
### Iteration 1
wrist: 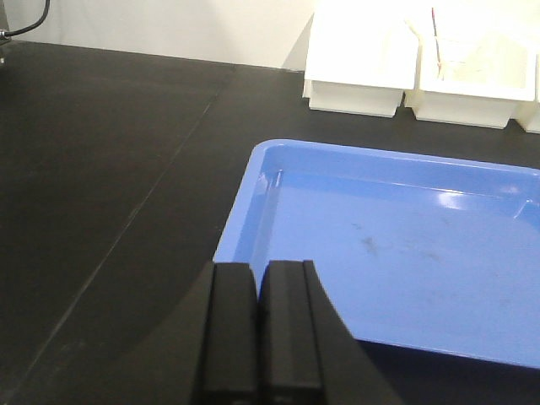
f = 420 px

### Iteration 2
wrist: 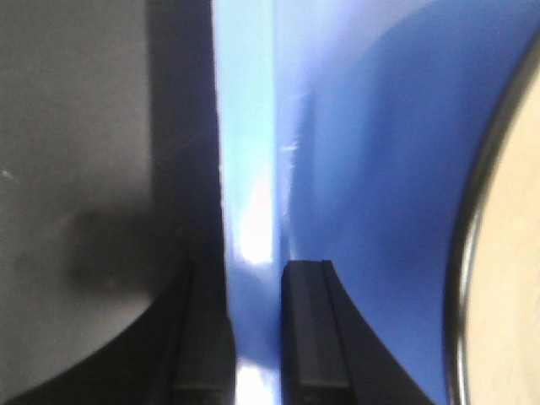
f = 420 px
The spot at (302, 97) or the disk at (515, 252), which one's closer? The disk at (515, 252).
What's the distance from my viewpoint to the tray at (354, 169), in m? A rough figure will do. 0.14 m.
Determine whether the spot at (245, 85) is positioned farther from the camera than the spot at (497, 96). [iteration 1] Yes.
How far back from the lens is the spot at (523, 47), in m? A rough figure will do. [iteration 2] 0.14 m.
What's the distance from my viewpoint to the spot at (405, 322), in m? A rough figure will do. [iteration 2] 0.15 m.
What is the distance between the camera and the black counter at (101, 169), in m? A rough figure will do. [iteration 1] 0.46 m.
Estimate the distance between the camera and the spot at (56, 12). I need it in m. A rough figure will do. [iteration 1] 0.81 m.
